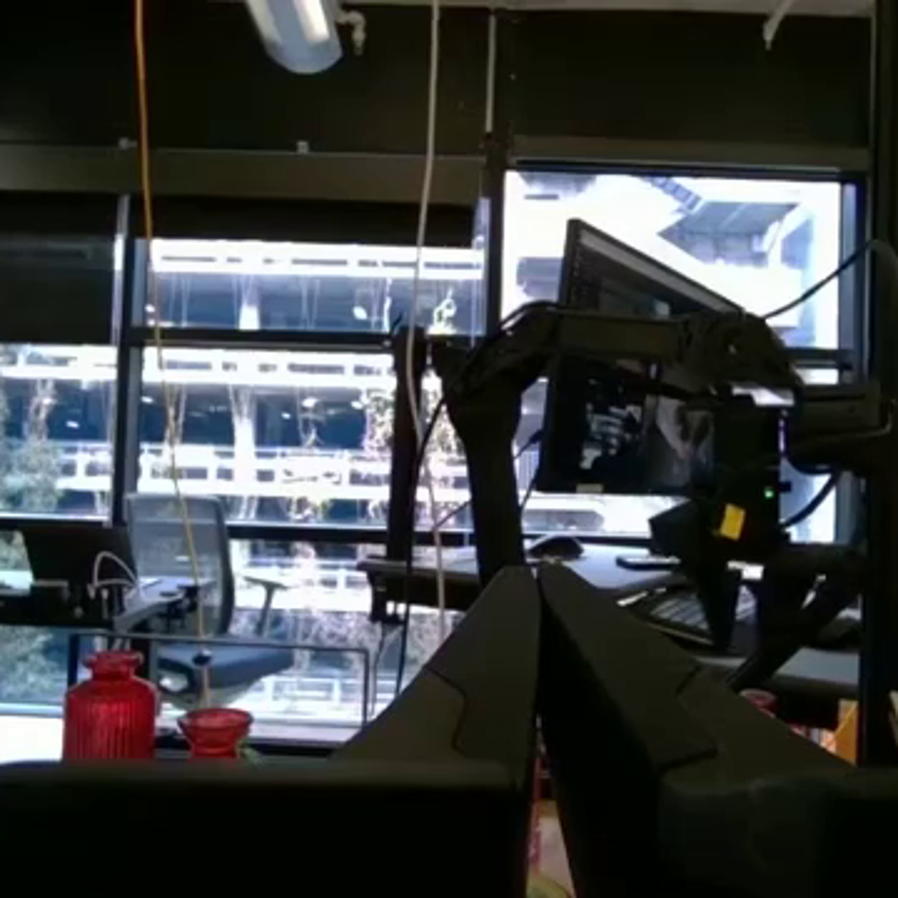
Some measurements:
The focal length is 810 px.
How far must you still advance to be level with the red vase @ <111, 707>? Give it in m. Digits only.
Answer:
0.246
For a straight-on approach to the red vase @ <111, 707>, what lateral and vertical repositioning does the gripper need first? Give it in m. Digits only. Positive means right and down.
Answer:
(-0.187, +0.205)
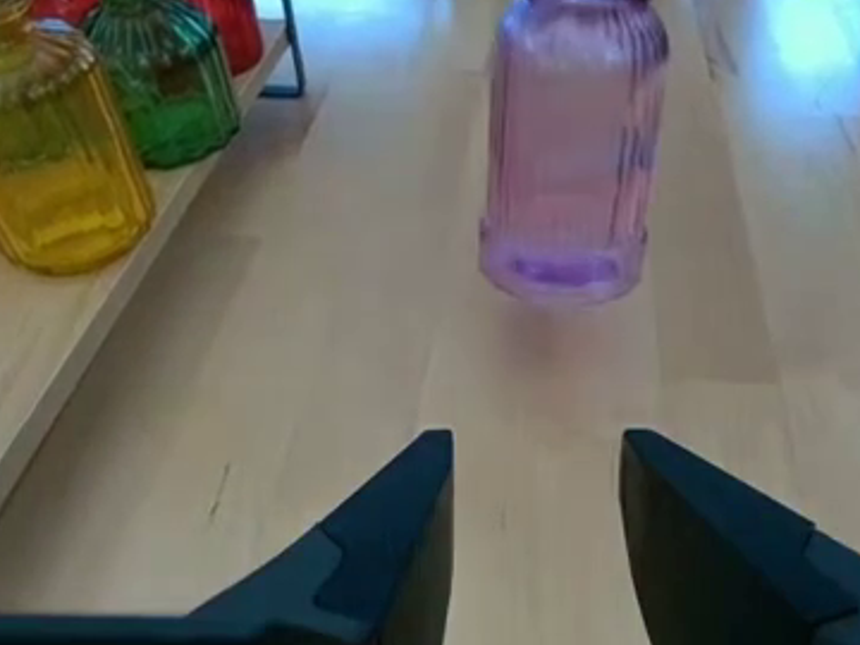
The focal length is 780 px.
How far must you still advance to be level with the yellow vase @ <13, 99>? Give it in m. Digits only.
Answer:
0.162
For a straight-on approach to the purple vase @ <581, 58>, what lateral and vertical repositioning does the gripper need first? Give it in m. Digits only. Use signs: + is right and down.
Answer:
(+0.026, -0.052)
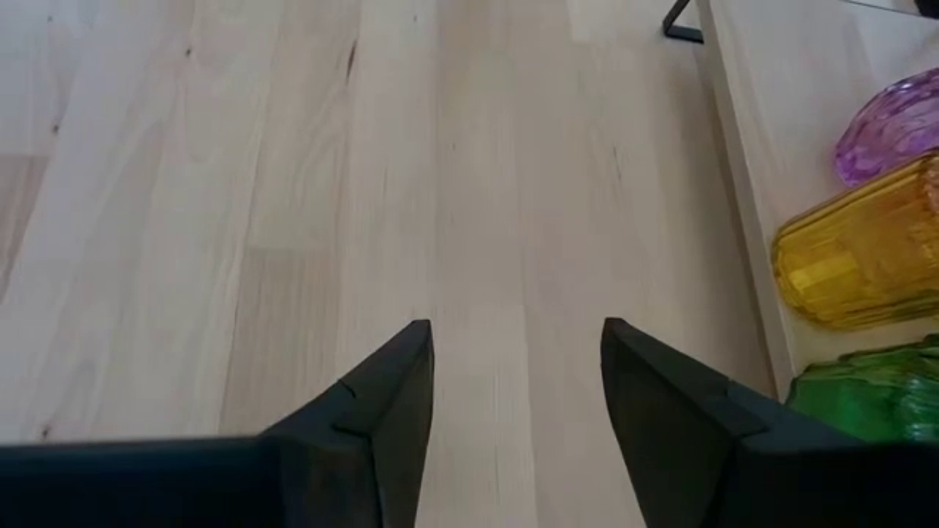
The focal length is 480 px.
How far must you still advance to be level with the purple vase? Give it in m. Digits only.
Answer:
0.147
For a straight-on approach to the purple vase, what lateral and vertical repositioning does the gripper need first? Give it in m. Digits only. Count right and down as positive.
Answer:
(+0.198, -0.035)
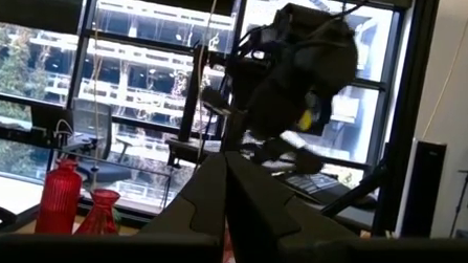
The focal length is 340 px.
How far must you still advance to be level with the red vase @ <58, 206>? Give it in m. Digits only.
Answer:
0.255
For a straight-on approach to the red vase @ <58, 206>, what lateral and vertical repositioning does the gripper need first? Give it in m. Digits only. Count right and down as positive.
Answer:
(-0.176, +0.206)
